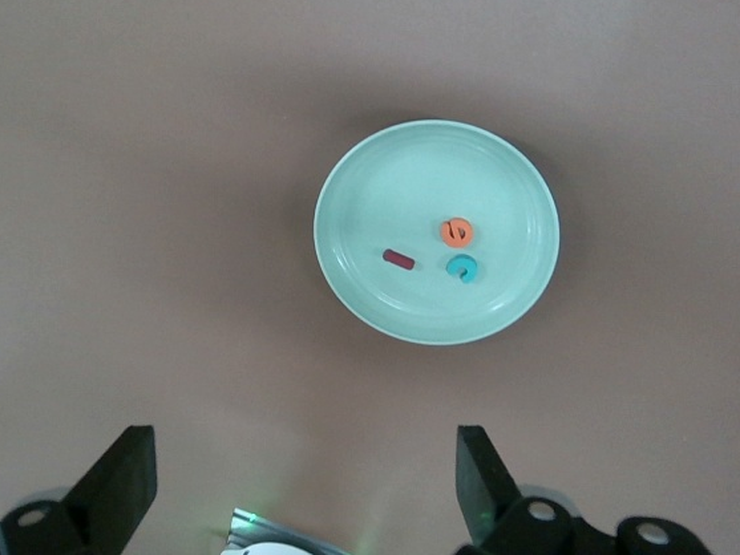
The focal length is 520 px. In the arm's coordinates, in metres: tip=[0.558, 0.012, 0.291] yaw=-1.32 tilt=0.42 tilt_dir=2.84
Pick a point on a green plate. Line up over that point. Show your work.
Green plate: pixel (417, 175)
Spot straight below the gripper: (408, 167)
Error right in the picture ≈ 0.008 m
Error up in the picture ≈ -0.006 m
Picture right, in the arm's axes = (cos(yaw), sin(yaw)) = (cos(-1.32), sin(-1.32)) = (0.248, -0.969)
Picture up, in the arm's axes = (-sin(yaw), cos(yaw)) = (0.969, 0.248)
Move = error right × picture right + error up × picture up = 0.008 × (0.248, -0.969) + (-0.006) × (0.969, 0.248) = (-0.004, -0.009) m
Goal = tip + move = (0.558, 0.012) + (-0.004, -0.009) = (0.554, 0.003) m
Distance to move = √((-0.004)² + (-0.009)²) = 0.010 m
Already lined up (within 0.02 m)? 0.010 < 0.02, so yes
